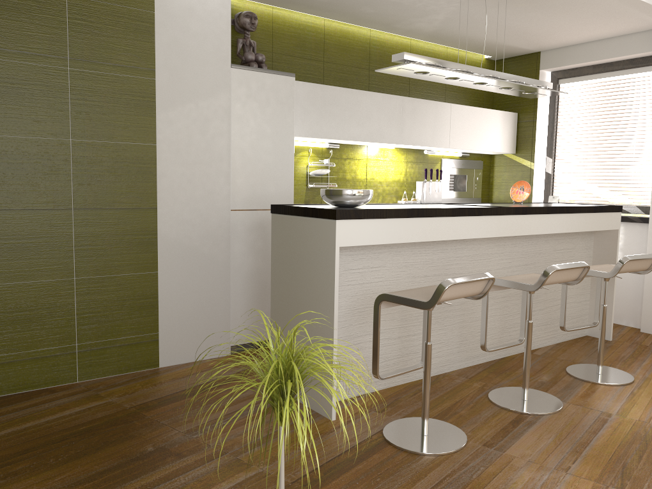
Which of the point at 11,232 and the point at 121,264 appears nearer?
the point at 11,232

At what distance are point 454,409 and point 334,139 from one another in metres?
2.43

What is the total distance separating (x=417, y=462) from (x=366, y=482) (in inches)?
12.1

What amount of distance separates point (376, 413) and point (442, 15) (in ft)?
10.8

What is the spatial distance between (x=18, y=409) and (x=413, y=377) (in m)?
2.33

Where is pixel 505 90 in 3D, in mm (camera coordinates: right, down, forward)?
(1346, -1153, 4243)

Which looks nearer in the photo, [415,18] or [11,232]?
[11,232]

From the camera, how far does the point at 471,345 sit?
4.00 metres

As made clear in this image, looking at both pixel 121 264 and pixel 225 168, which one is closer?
pixel 121 264

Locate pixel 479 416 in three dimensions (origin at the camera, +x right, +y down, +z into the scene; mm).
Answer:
(851, 952, 3139)

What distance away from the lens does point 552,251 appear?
176 inches

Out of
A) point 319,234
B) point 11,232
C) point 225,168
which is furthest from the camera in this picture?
point 225,168

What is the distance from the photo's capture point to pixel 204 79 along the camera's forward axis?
3842mm

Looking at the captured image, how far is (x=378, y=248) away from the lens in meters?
3.39

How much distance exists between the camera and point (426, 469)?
8.34 ft

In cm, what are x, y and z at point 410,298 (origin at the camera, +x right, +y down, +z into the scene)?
(39, 25, 265)

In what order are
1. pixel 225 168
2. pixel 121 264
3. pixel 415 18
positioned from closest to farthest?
pixel 121 264 → pixel 225 168 → pixel 415 18

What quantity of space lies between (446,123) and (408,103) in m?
0.53

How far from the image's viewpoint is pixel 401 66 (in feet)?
11.4

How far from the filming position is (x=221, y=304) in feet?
13.4

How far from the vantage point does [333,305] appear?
298 cm

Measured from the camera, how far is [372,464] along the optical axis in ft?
8.45

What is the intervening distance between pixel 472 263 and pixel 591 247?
155 cm
